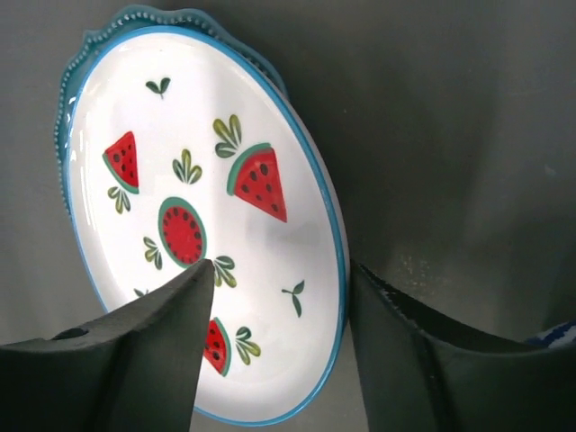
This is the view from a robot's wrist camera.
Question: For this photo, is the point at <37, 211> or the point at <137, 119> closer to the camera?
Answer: The point at <137, 119>.

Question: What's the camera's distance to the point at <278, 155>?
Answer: Roughly 5.5 in.

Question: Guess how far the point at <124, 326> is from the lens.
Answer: Roughly 3.1 in.

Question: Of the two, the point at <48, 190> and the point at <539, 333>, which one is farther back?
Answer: The point at <48, 190>.

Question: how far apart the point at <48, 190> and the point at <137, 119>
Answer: Roughly 6.8 in.

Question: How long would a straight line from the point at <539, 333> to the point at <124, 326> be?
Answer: Roughly 6.1 in.

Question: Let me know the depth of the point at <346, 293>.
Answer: Roughly 5.1 in.

